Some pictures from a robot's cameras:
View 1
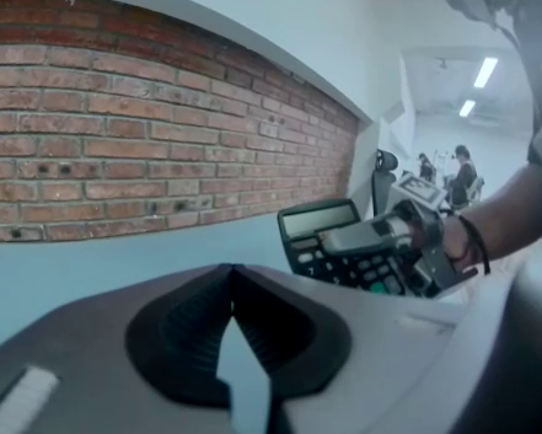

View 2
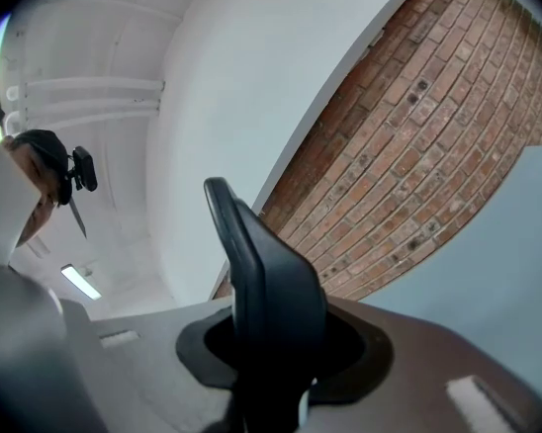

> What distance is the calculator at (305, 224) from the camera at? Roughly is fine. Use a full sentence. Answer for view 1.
The camera sees the calculator at (305, 224) at a depth of 23 centimetres.
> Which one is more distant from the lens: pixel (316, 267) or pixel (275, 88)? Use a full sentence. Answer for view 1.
Out of pixel (316, 267) and pixel (275, 88), the one further from the camera is pixel (275, 88).
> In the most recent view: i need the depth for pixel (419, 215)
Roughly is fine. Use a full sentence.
The scene depth at pixel (419, 215) is 38 centimetres.
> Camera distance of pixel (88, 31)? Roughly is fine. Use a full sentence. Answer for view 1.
From the look of it, pixel (88, 31) is 17 centimetres from the camera.
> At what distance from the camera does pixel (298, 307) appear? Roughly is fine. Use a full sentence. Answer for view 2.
The scene depth at pixel (298, 307) is 8 centimetres.
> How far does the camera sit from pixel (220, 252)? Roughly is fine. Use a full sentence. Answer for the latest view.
The camera is separated from pixel (220, 252) by 92 centimetres.
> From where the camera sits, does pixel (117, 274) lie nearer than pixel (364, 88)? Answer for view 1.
Yes
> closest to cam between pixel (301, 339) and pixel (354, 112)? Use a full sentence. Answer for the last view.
From the camera's viewpoint, the closer of pixel (301, 339) and pixel (354, 112) is pixel (301, 339).
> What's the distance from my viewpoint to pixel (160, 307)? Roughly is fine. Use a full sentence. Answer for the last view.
The z-distance from the camera to pixel (160, 307) is 269 centimetres.
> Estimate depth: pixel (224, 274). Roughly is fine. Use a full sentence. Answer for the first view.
The depth of pixel (224, 274) is 10 centimetres.
